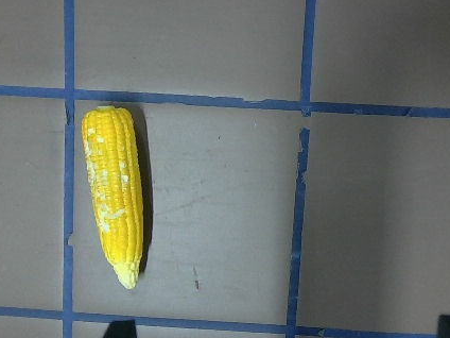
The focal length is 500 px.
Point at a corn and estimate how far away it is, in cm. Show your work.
Pixel: (108, 135)
Edges: (104, 106), (129, 288)
Apparent span = √((129 - 104)² + (288 - 106)²) = 184 px
True span ≈ 18.1 cm
Depth = focal length × true span / apparent span = 500 × 18.1 / 184 = 49.2 cm
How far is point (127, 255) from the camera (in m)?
0.480
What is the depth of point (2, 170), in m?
0.507
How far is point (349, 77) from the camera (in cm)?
48.2
